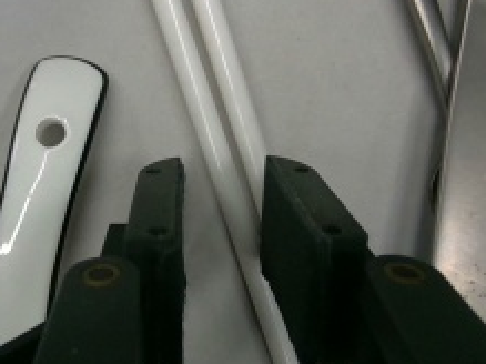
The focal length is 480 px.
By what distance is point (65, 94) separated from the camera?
0.334 ft

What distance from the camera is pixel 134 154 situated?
0.11 m

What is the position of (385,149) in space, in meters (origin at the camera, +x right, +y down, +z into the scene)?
(0.035, -0.008, 0.126)

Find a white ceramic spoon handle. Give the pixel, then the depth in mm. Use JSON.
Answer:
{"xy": [38, 173], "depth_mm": 96}

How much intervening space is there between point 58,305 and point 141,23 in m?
0.08

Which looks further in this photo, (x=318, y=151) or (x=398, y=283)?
(x=318, y=151)

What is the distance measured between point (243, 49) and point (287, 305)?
0.212 ft

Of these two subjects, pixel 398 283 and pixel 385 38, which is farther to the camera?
pixel 385 38

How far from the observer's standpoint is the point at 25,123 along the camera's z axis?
0.10 m

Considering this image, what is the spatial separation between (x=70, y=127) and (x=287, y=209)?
0.05 metres

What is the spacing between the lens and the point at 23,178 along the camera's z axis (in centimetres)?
9.5

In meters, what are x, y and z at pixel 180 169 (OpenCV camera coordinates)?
(-0.015, -0.003, 0.110)

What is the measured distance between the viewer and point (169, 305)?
0.231 ft

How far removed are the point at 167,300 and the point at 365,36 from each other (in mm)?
88

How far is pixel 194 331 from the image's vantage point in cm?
11.4

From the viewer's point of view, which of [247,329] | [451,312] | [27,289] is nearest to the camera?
[451,312]

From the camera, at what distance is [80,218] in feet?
0.36

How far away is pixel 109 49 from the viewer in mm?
112
